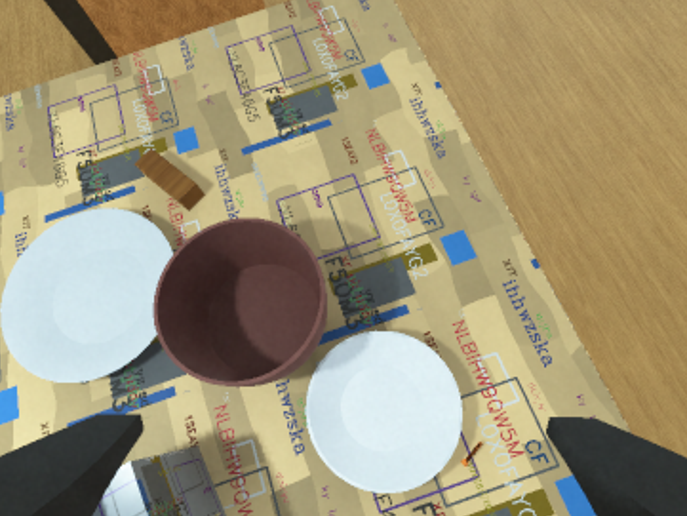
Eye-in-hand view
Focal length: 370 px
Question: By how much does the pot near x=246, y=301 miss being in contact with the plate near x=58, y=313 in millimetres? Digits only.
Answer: 26

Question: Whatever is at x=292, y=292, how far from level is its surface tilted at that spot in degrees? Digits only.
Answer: 0

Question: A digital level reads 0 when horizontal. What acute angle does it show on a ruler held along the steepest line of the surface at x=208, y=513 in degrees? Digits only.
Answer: 90

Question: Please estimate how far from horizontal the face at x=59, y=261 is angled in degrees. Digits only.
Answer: 23

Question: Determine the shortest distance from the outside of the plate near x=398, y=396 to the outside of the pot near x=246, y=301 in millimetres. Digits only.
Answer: 11

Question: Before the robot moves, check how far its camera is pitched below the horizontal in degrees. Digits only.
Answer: 67

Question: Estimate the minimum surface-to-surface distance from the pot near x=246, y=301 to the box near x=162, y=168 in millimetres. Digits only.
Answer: 96

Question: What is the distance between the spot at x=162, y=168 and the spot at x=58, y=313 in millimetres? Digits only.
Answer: 198

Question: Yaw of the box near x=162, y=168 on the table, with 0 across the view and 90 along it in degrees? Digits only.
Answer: 40

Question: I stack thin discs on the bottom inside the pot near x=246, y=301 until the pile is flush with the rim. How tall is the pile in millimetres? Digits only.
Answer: 79

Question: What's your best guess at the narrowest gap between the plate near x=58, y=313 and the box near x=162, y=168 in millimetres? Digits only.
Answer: 38

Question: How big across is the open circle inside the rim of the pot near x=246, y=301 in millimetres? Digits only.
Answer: 138

